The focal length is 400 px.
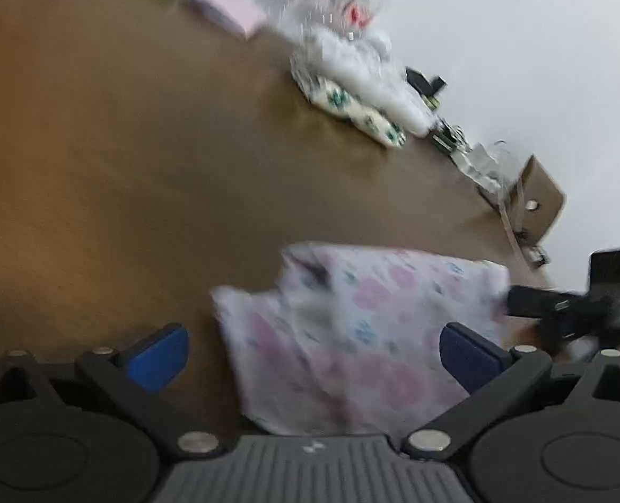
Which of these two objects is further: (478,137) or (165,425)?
(478,137)

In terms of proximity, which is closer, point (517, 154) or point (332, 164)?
point (332, 164)

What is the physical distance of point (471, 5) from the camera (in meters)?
0.703

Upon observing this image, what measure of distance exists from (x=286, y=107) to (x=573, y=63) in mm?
970

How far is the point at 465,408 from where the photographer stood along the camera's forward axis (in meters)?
0.070

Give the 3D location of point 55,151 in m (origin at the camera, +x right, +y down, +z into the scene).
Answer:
(-0.138, -0.052, 0.178)

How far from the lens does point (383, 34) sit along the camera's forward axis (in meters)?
0.716

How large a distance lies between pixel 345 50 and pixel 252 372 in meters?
0.432

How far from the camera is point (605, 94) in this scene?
0.966m

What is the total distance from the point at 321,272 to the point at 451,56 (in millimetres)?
835

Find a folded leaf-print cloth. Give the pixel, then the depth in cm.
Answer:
(352, 109), 51.5 cm

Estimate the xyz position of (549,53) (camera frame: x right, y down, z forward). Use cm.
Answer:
(64.7, -52.6, 82.2)

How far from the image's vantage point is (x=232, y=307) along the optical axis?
169 millimetres

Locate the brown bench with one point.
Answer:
(54, 167)

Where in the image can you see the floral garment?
(364, 336)

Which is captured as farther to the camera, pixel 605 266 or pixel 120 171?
pixel 605 266

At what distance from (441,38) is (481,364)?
871 millimetres

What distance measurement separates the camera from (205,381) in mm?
157

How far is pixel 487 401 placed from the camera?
0.071 metres

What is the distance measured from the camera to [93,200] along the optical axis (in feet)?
0.587
